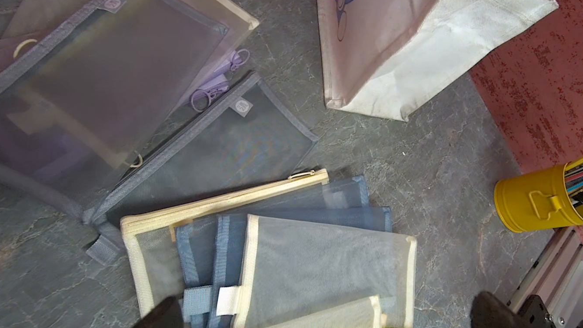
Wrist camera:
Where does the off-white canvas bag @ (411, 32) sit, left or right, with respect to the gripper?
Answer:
Right.
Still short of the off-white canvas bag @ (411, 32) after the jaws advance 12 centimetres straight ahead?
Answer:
Yes.
